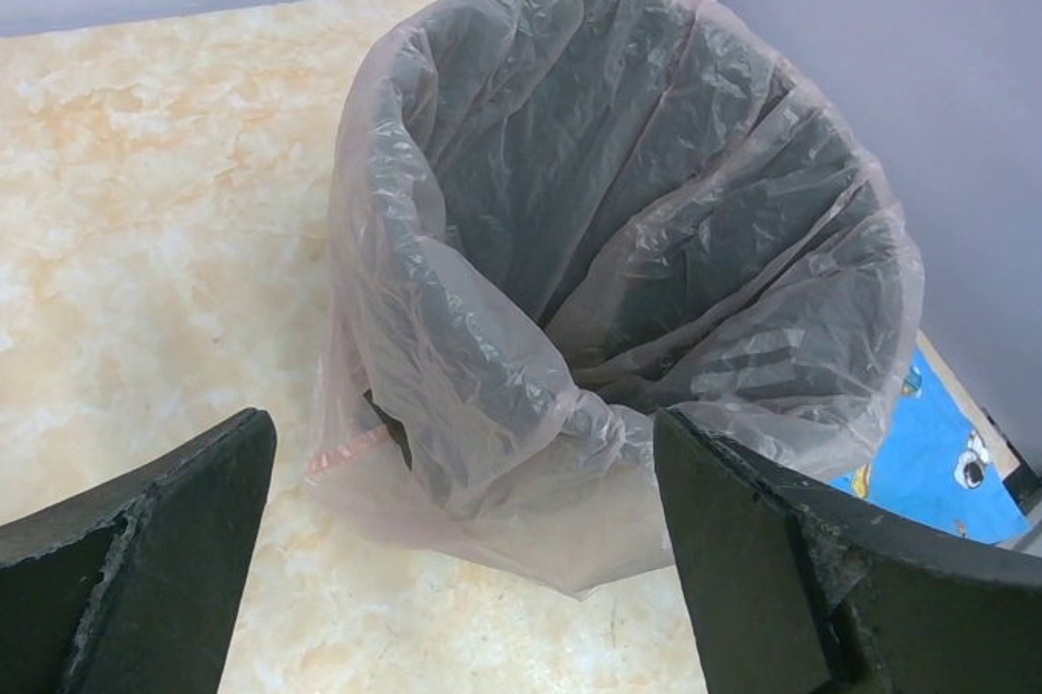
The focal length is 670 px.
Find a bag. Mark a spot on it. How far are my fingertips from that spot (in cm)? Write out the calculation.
Where the fingertips would meet: pixel (461, 427), depth: about 14.9 cm
Bag: pixel (621, 249), depth: about 39.6 cm
Forward = object depth - fingertip depth = 39.6 - 14.9 = 24.7 cm
Right of the fingertips: about 9.5 cm
Down from the fingertips: about -7.4 cm
Total distance = sqrt(forward^2 + right^2 + down^2) = sqrt(24.7^2 + 9.5^2 + (-7.4)^2) = 27.5 cm
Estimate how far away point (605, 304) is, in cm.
42.1
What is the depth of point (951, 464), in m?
0.612
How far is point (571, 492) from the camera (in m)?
0.229
